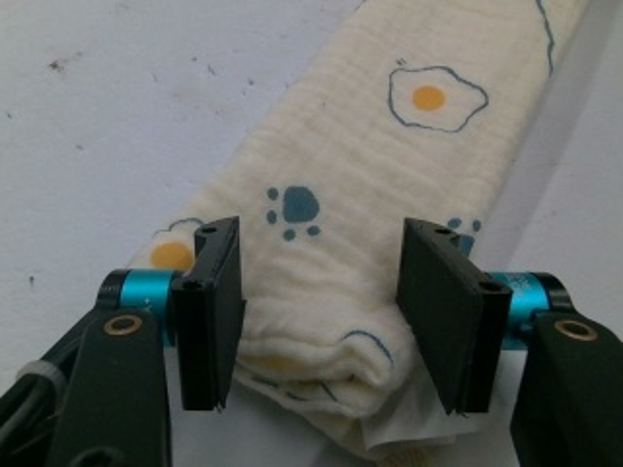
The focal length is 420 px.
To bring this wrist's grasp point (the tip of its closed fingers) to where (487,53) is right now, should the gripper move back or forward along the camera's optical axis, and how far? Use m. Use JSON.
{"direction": "forward", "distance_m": 0.018}

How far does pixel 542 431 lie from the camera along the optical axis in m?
0.067

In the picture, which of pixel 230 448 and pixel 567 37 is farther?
pixel 567 37

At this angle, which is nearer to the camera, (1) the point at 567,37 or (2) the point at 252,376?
(2) the point at 252,376

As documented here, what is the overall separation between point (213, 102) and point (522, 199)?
10.9 centimetres

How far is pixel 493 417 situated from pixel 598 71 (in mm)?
148

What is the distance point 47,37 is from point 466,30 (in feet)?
0.516

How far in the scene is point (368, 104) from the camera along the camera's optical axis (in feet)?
0.380

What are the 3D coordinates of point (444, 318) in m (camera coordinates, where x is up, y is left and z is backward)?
(-0.015, -0.023, -0.077)

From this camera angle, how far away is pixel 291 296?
0.091m

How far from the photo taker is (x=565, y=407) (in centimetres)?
5.8

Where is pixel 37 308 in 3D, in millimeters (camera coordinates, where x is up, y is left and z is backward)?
(-20, 75, -109)

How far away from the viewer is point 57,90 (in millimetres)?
148

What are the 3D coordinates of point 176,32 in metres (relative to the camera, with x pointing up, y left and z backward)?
(0.082, 0.055, -0.167)

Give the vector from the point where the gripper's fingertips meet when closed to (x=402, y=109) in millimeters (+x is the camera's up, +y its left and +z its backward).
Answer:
(41, -23, -1)

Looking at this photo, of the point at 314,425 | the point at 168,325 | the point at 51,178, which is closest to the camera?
the point at 168,325

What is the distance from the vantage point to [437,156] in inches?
4.67

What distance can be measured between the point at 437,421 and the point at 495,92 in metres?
0.097

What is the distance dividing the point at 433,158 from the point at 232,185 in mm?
53

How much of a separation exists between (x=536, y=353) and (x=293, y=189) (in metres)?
0.059

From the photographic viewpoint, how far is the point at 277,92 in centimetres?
15.4

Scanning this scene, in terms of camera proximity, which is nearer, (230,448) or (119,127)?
(230,448)

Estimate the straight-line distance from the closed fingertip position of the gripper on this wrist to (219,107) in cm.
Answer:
7.2

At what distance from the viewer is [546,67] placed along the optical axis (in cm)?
14.1

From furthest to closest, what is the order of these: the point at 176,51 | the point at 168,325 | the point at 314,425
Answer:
the point at 176,51, the point at 314,425, the point at 168,325

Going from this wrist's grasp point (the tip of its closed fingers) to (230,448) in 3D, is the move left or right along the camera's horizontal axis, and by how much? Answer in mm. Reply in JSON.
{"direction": "left", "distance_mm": 20}

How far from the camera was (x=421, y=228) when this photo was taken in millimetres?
89
